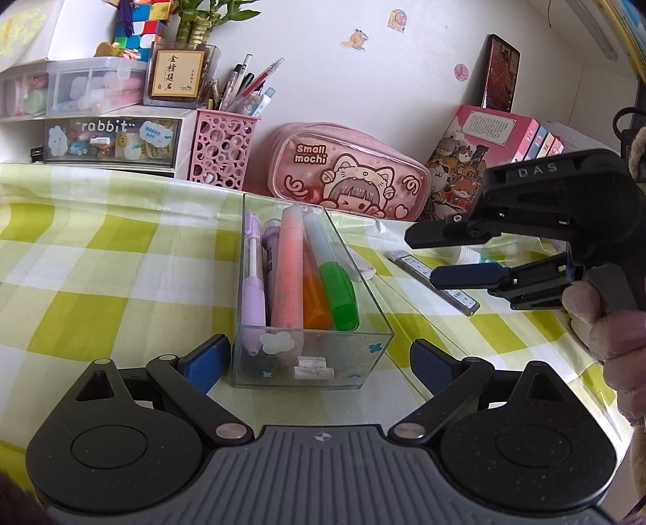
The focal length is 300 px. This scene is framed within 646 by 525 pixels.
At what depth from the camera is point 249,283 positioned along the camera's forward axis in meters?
0.164

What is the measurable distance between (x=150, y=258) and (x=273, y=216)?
0.130 meters

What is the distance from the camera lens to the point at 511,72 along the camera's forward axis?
375 mm

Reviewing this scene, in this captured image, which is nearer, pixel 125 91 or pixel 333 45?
pixel 125 91

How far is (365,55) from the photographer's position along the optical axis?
35.3cm

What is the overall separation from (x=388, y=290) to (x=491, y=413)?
20.8 cm

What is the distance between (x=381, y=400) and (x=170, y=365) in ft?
0.393

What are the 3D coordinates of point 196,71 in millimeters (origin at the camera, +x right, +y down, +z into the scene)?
(-138, -221, 257)

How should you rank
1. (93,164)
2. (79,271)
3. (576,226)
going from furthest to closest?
1. (93,164)
2. (79,271)
3. (576,226)

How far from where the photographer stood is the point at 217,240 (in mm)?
255

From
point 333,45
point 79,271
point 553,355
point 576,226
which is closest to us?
point 576,226

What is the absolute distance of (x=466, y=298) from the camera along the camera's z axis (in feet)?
0.934

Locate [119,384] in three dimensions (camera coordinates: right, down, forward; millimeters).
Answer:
(-57, 32, 67)

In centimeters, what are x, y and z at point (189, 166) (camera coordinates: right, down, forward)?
(-16.1, -12.8, 32.6)

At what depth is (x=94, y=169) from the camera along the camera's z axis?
19.1 centimetres

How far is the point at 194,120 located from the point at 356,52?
24.9cm

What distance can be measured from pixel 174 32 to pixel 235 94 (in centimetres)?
12.8

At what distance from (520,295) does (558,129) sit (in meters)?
0.478

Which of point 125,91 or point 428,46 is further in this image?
point 428,46

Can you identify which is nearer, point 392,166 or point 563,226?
point 563,226

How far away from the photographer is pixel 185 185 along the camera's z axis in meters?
0.244

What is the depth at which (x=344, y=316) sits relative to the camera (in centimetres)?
16.5

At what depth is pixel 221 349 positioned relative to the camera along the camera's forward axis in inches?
4.89
